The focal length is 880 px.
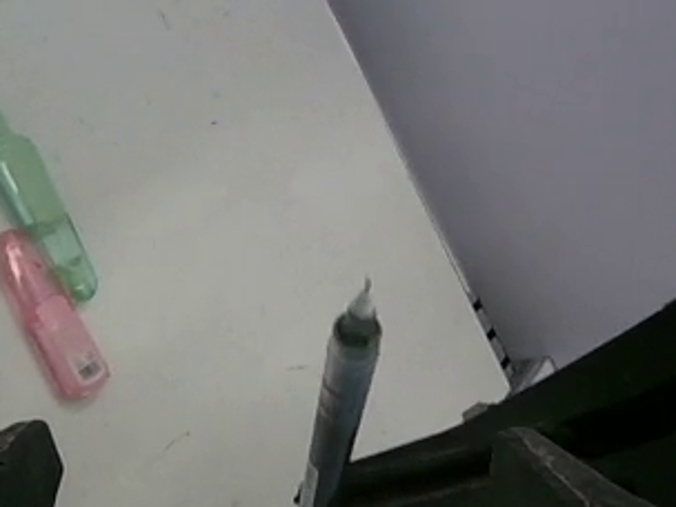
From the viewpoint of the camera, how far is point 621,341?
0.242 meters

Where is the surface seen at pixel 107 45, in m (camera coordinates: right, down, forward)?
(-0.132, -0.117, 0.506)

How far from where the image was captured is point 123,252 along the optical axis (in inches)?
18.36

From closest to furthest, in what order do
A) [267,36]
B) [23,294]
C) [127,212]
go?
[23,294] → [127,212] → [267,36]

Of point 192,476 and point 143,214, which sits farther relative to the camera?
point 143,214

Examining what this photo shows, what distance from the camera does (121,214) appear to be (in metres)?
0.474

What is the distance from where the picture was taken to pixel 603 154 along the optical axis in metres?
0.714

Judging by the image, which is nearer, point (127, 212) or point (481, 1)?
point (127, 212)

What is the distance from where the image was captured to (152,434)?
0.442m

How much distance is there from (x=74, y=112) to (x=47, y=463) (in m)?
0.358

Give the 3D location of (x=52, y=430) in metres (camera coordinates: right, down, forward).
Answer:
(-0.134, 0.083, 0.398)

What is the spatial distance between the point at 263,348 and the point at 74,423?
146mm

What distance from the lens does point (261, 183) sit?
0.574 m

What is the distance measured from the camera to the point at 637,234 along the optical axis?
72.5 centimetres

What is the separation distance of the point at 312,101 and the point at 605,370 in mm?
445

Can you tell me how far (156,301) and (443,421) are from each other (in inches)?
10.80

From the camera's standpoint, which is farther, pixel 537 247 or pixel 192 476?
pixel 537 247

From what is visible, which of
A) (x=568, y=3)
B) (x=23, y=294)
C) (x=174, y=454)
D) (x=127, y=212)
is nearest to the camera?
(x=23, y=294)

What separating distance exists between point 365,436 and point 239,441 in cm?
11.7

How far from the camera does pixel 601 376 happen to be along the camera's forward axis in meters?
0.239

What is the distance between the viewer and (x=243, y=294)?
20.83 inches

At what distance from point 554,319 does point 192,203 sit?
0.394m

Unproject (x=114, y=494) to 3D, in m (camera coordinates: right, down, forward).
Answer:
(-0.109, 0.118, 0.412)
